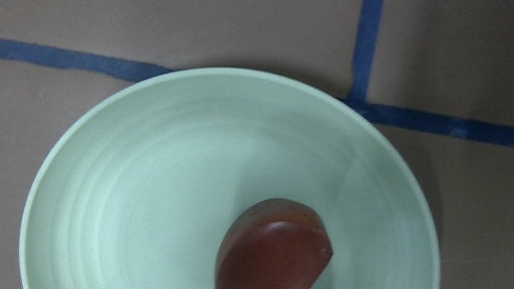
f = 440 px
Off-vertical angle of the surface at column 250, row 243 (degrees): 49°
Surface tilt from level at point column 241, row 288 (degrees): 22°
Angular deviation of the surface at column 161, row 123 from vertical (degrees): 54°
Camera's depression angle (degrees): 78°
